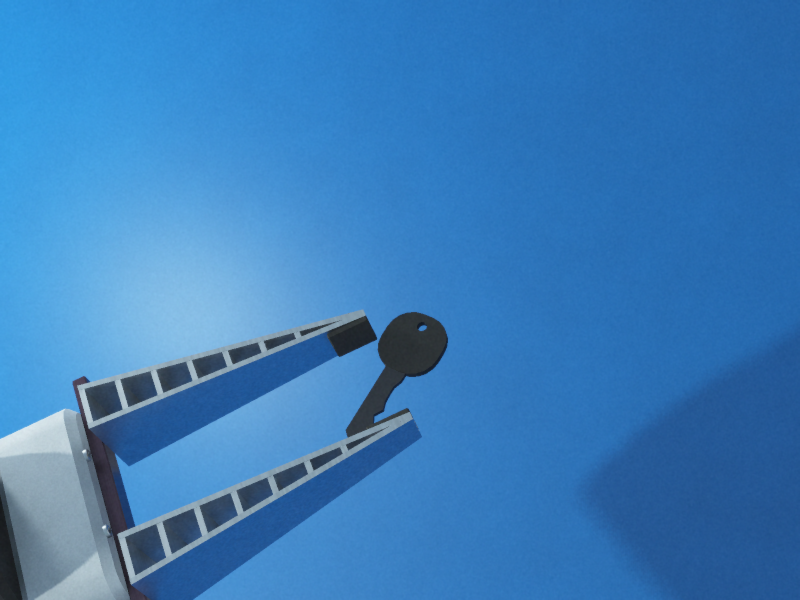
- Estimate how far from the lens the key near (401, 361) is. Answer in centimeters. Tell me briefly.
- I'd say 46.8 centimetres.
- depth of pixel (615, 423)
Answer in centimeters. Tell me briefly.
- Estimated at 73.8 centimetres.
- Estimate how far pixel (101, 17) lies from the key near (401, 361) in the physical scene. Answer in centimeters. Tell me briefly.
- Roughly 65.4 centimetres.
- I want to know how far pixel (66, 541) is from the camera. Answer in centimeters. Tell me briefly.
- I'd estimate 44.5 centimetres.
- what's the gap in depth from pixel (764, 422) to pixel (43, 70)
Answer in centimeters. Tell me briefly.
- Pixel (43, 70) sits 30.9 centimetres further back.
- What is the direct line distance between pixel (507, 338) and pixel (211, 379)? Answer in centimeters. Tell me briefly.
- My estimate is 34.4 centimetres.
